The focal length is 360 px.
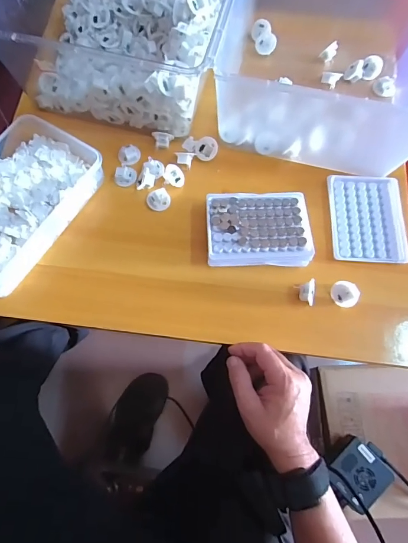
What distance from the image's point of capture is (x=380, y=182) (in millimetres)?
537

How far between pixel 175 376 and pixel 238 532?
19.63 inches

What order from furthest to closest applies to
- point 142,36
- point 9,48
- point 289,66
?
1. point 289,66
2. point 142,36
3. point 9,48

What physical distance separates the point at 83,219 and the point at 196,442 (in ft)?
1.11

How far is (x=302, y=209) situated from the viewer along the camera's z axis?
48.8 cm

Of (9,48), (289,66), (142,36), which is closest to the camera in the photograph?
(9,48)

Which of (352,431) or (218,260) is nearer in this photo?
(218,260)

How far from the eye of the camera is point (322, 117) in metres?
0.55

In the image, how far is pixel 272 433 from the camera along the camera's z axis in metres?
0.40

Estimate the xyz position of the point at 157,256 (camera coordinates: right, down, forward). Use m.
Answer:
(-0.065, -0.021, 0.493)

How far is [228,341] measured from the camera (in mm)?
477

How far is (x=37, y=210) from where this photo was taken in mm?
479

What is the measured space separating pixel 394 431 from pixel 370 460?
0.09 m

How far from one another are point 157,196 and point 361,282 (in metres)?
0.29

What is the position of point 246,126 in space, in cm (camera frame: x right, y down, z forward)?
(5.9, -21.1, 53.8)

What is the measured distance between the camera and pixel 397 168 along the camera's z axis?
1.750 feet

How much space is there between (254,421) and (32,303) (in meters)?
0.32

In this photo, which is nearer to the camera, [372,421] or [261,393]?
[261,393]

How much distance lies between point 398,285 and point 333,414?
251 millimetres

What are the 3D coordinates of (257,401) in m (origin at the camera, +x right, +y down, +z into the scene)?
(0.056, 0.142, 0.402)

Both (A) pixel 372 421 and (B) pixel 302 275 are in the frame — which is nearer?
(B) pixel 302 275

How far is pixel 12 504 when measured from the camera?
449mm

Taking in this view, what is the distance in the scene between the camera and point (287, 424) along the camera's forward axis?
395 mm
